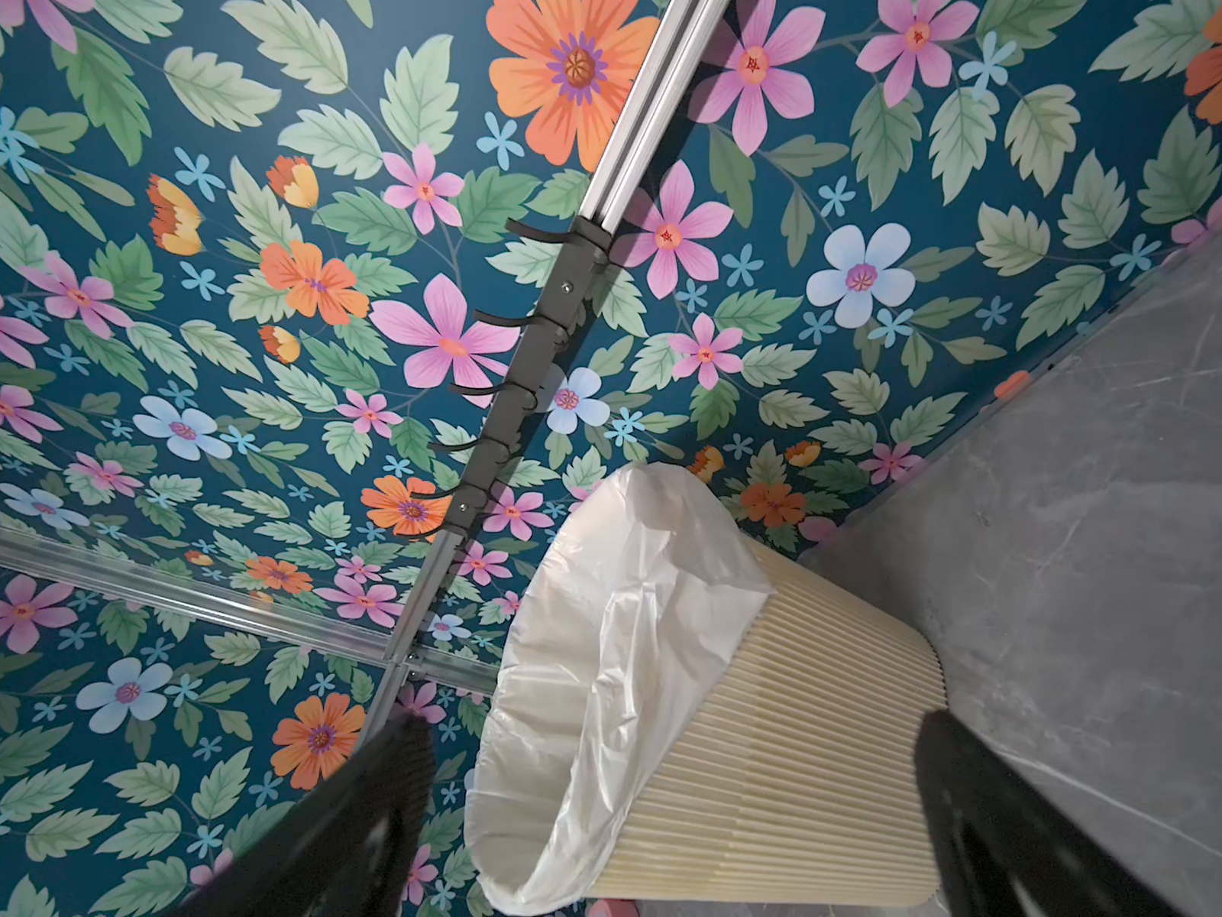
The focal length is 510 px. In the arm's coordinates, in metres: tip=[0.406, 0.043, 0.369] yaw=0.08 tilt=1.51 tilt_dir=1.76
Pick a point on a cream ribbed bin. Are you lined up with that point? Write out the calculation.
Cream ribbed bin: at (774, 810)
Spot straight below the gripper: right of the image
Error right in the image ≈ -0.172 m
Error up in the image ≈ 0.090 m
Image right, in the arm's axes = (cos(yaw), sin(yaw)) = (cos(0.08), sin(0.08)) = (0.997, 0.080)
Image up, in the arm's axes = (-sin(yaw), cos(yaw)) = (-0.080, 0.997)
Move = error right · image right + error up · image up = -0.172 · (0.997, 0.080) + 0.090 · (-0.080, 0.997) = (-0.179, 0.076) m
New position = tip + move = (0.406, 0.043) + (-0.179, 0.076) = (0.227, 0.119) m
Distance to move = √((-0.179)² + 0.076²) = 0.194 m
Lined up (within 0.02 m)? 0.194 ≥ 0.02, so no
